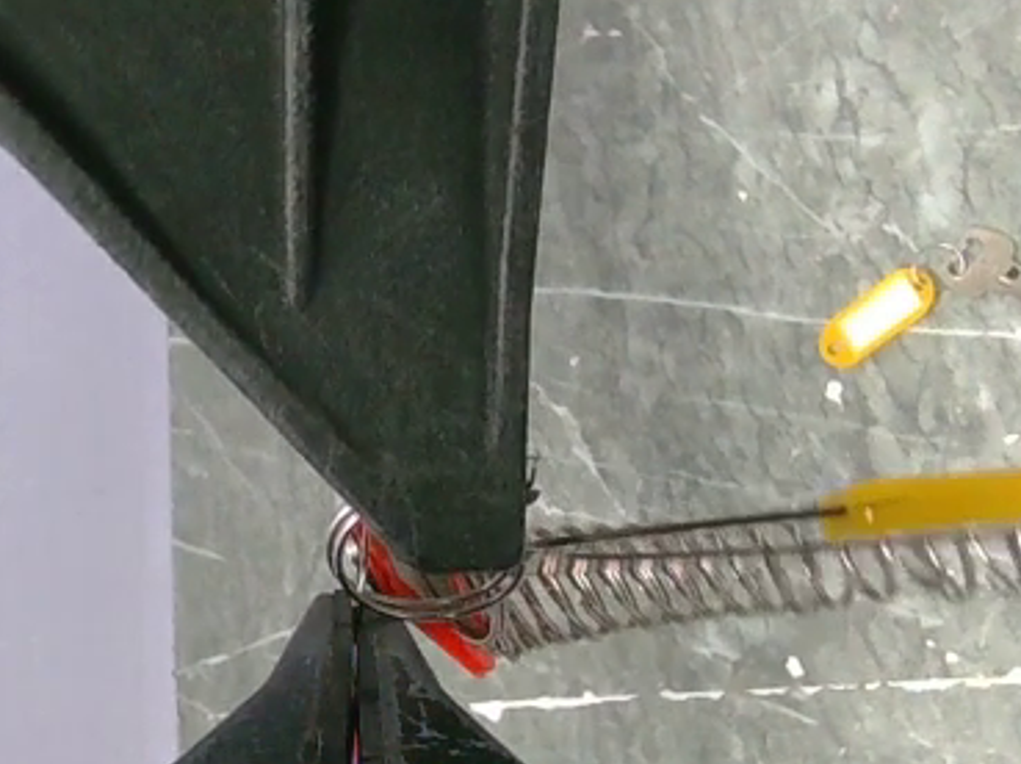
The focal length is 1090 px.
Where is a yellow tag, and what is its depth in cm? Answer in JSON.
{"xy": [897, 305], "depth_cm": 41.3}
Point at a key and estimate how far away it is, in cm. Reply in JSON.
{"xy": [983, 264], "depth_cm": 39.3}
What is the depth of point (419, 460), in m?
0.114
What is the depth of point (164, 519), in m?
0.795
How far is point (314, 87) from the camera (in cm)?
10.5
